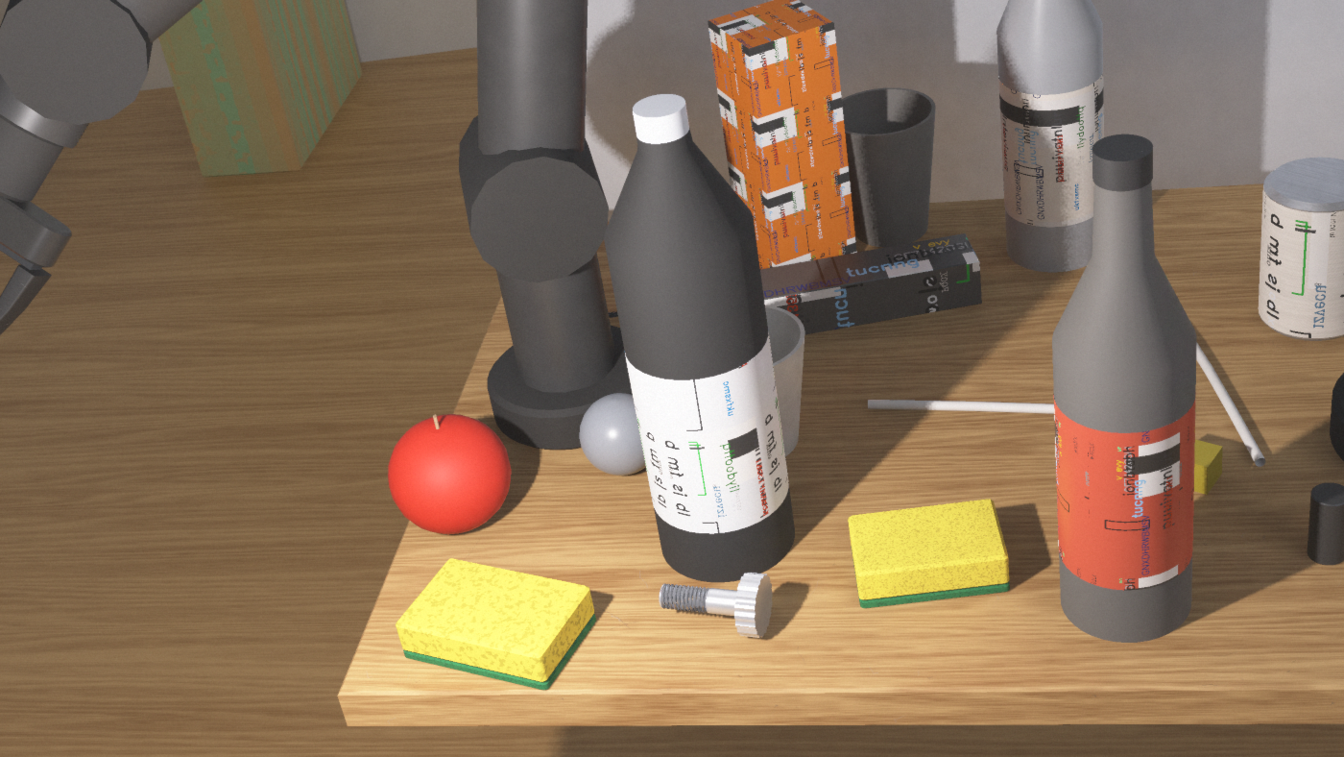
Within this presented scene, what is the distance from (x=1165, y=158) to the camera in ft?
5.391

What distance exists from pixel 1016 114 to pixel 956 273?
124mm

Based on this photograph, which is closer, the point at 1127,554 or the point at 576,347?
the point at 1127,554

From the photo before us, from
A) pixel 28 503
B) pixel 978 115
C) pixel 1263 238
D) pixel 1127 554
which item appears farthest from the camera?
pixel 28 503

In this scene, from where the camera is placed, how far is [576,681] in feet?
3.594

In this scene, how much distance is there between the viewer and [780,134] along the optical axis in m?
1.377

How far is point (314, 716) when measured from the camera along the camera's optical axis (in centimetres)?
200.1

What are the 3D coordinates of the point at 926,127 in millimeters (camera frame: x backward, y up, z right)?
(-1416, 195, 198)

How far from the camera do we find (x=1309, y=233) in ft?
4.037

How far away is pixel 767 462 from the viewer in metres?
1.120

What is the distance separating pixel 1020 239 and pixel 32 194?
0.720 meters

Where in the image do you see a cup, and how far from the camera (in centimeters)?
(889, 163), 141.9 centimeters

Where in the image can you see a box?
[876, 283]

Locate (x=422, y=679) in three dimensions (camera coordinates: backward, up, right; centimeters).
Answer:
(-111.7, -18.4, -15.3)

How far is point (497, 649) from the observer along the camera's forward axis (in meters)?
1.089

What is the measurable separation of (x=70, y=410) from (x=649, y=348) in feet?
5.795

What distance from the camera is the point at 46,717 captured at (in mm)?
2063

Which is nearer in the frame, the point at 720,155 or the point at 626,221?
the point at 626,221

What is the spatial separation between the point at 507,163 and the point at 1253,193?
2.088 ft
